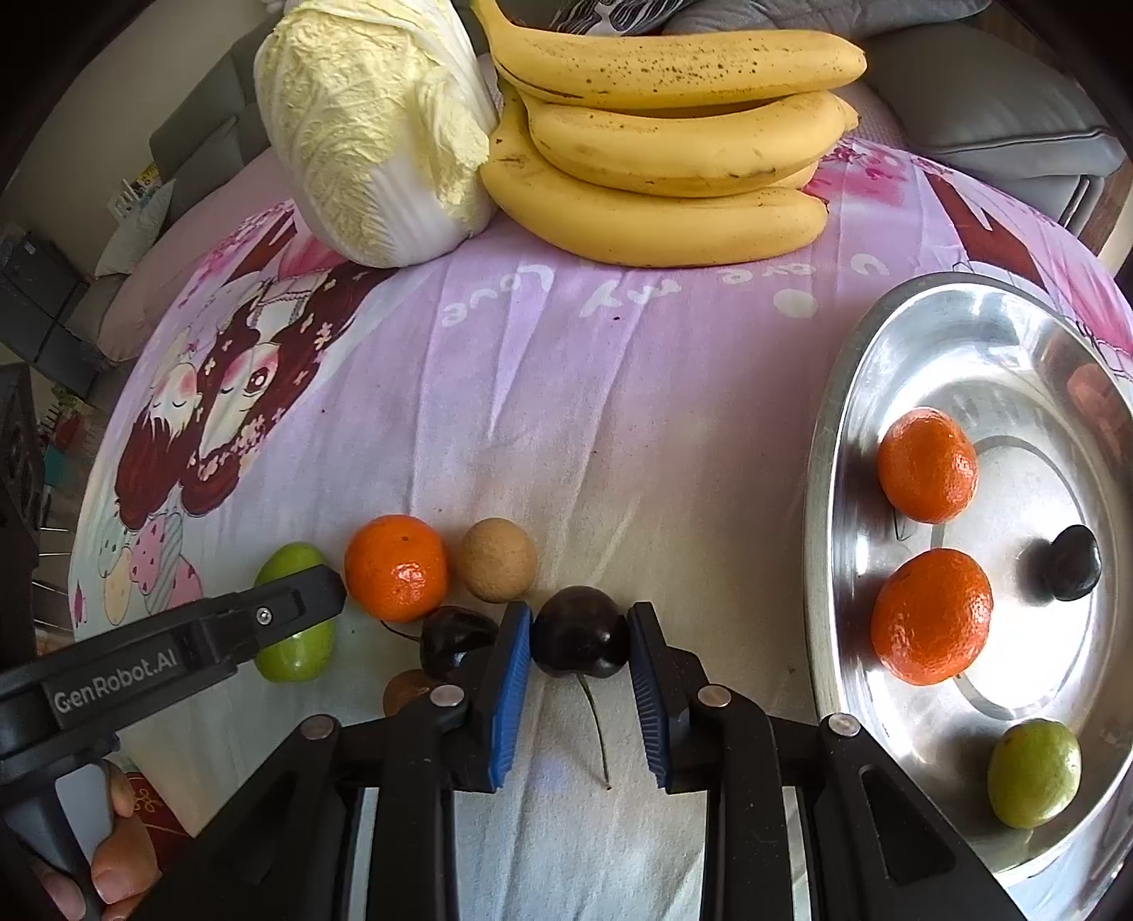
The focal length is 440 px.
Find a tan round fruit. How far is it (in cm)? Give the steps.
Position in the image: (498, 560)
Edges: (485, 601), (507, 520)
Size in pixels = √((507 - 485)² + (601 - 520)²) = 84 px
True size ≈ 2.7 cm
Depth = focal length · true size / size in pixels = 440 · 2.7 / 84 = 14.1 cm
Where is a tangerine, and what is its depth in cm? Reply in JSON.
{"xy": [397, 567], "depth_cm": 12.6}
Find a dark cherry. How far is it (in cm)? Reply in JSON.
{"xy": [581, 642], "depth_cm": 11.2}
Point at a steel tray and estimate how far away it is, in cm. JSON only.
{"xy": [836, 440], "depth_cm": 10.4}
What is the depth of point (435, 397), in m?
0.17
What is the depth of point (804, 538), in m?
0.10
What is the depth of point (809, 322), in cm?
14.8
